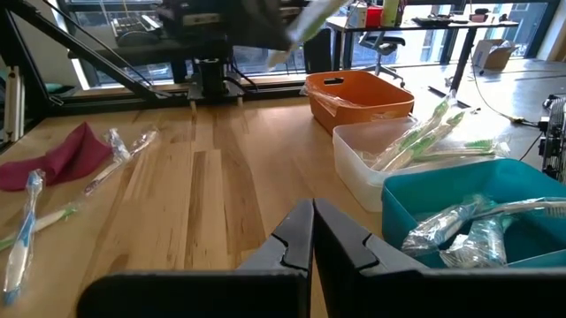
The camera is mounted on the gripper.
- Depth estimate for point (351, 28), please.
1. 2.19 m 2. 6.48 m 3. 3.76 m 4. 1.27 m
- 1
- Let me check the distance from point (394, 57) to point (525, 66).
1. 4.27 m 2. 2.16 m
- 2
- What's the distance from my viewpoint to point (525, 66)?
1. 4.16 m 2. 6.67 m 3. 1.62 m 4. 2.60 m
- 1
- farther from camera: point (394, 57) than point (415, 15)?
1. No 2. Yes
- 2
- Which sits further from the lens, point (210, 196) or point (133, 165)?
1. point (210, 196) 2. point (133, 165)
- 2
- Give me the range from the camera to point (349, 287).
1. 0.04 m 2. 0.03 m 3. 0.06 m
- 3
